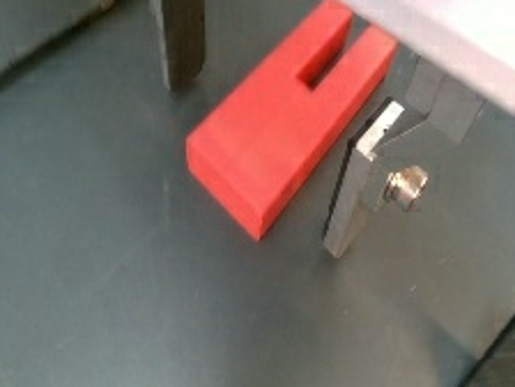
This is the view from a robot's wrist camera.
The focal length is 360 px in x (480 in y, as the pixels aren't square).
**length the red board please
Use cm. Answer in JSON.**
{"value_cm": 10.2}

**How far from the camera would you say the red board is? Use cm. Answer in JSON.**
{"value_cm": 14.2}

